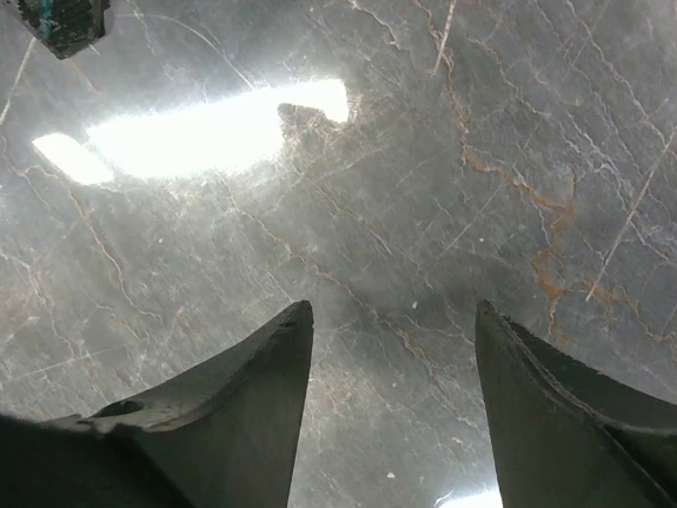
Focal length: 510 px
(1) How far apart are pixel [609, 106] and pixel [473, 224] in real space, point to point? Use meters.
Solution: About 0.056 m apart.
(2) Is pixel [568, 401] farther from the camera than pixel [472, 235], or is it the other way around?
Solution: pixel [472, 235]
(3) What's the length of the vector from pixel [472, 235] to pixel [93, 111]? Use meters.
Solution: Around 0.138 m.
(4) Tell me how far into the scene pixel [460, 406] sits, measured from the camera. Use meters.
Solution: Roughly 0.173 m.
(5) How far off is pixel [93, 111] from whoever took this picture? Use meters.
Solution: Somewhere near 0.187 m.
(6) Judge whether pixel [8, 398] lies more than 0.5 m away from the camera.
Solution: No.
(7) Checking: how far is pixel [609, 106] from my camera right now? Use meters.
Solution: Roughly 0.151 m.
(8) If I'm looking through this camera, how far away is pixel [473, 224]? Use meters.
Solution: 0.165 m from the camera.
